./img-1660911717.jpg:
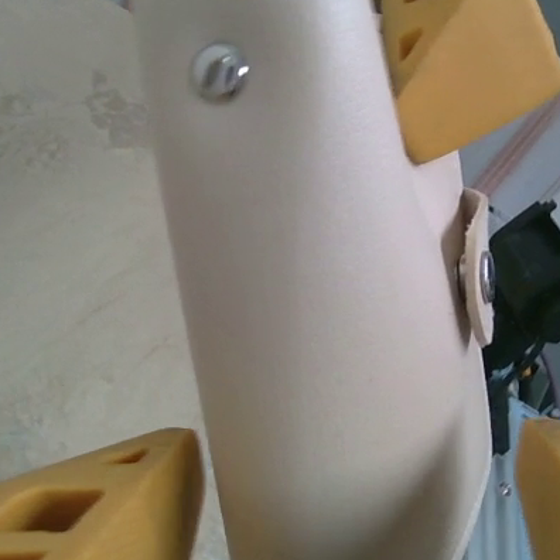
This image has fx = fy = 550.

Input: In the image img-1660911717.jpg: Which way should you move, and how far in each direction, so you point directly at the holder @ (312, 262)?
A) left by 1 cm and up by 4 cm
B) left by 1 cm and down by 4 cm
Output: A)
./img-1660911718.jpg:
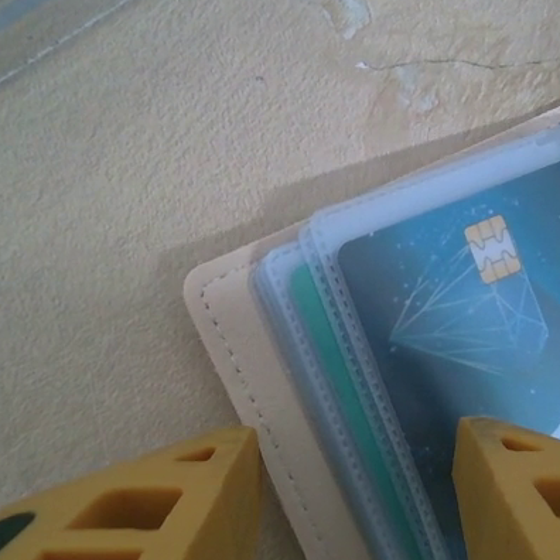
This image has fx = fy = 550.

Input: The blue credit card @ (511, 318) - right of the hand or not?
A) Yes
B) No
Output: A)
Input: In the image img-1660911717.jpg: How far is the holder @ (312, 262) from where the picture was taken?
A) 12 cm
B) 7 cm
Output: B)
